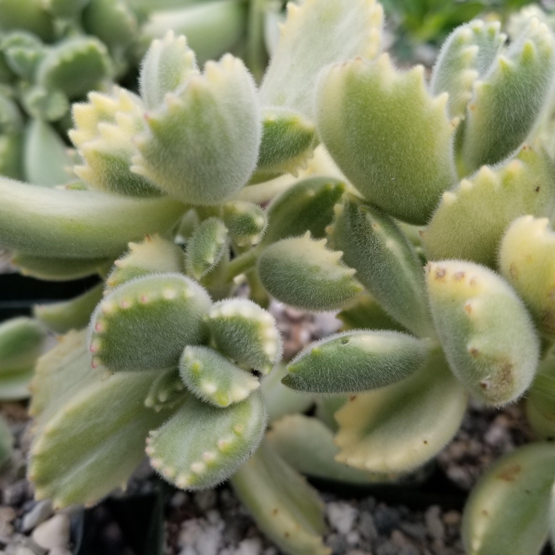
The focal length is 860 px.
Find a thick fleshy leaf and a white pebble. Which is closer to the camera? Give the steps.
Thick fleshy leaf: at (388, 136), depth: about 16.5 cm
White pebble: at (52, 532), depth: about 21.2 cm
Depths: 16.5 < 21.2
Closer to the camera: thick fleshy leaf
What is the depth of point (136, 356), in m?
0.16
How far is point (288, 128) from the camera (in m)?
0.17
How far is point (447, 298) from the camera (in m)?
0.16
